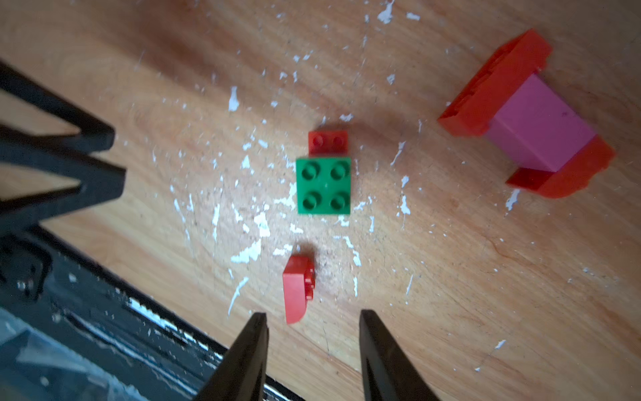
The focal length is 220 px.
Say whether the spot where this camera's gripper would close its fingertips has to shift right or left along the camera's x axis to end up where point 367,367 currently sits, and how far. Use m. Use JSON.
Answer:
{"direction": "right", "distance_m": 0.020}

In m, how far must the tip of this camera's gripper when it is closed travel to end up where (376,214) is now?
0.131

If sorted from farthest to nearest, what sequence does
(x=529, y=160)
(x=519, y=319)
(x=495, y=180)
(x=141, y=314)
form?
(x=141, y=314) > (x=519, y=319) > (x=495, y=180) > (x=529, y=160)

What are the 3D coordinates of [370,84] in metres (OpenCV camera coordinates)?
(0.047, -0.086, 0.187)

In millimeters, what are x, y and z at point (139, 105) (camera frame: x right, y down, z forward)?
(-166, -80, 214)

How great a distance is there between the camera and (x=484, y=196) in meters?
0.194

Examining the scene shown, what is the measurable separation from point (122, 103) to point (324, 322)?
28.5cm

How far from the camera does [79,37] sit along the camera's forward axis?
0.207 m

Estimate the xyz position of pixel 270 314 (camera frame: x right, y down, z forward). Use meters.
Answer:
(-0.046, 0.119, 0.242)

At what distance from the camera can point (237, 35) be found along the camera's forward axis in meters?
0.191

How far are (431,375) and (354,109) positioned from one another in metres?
0.263

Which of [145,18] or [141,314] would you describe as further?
[141,314]

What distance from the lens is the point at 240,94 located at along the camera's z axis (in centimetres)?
20.0

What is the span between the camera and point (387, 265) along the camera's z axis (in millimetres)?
216

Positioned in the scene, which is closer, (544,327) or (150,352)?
(544,327)

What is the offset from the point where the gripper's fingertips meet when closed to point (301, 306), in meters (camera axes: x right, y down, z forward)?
(-0.012, 0.041, 0.105)

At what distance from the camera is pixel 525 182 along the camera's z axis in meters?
0.172

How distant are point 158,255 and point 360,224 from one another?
218 mm

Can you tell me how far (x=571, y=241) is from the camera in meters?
0.193

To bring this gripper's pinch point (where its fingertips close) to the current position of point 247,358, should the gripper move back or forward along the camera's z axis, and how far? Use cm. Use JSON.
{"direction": "back", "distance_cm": 2.3}

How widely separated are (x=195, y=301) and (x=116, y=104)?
204 millimetres

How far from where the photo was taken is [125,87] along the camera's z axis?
0.693 ft

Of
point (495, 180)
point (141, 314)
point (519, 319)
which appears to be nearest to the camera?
point (495, 180)

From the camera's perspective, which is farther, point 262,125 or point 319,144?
point 262,125

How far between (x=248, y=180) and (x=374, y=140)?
121 millimetres

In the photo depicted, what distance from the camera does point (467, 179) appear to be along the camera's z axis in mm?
192

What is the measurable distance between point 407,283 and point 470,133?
0.135 m
